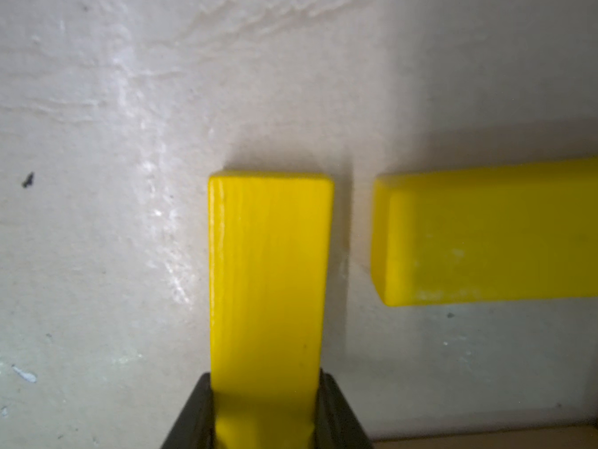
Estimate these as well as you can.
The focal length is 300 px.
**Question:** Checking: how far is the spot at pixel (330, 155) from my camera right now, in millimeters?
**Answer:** about 82 mm

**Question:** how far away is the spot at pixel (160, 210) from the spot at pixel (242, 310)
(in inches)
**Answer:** about 1.4 in

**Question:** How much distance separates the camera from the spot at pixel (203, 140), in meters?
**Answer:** about 0.078 m

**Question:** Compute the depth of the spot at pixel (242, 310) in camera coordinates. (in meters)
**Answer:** about 0.076 m

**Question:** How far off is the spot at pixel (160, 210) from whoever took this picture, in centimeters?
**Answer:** about 8.4 cm

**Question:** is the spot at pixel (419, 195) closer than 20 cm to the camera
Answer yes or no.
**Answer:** yes

